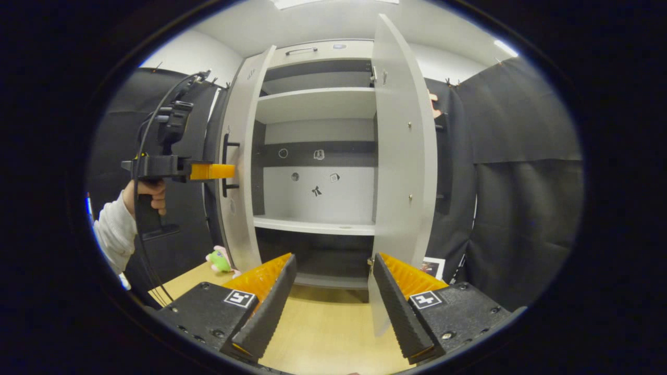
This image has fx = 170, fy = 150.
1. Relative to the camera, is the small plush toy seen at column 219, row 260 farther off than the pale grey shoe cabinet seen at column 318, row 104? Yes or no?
Yes.
